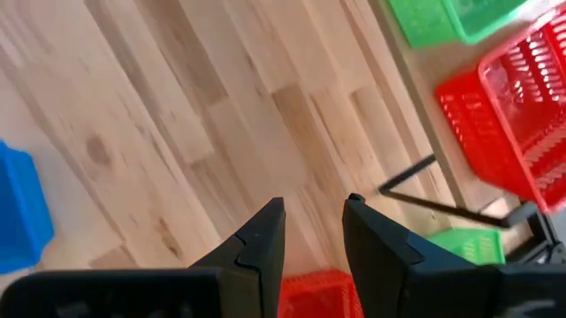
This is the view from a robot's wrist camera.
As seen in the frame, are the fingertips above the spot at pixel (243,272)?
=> Yes.
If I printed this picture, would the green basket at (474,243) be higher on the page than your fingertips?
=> No.
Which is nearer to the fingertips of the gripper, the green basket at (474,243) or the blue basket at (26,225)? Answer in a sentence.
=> I'd say the blue basket.
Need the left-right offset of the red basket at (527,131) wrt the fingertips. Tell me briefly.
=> Probably 19.3 centimetres right.
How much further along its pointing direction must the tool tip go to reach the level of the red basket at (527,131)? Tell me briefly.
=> Roughly 13.9 centimetres ahead of the tips.
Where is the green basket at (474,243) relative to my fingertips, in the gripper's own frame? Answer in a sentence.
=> Go 24.7 centimetres right, 18.9 centimetres down and 23.1 centimetres forward.
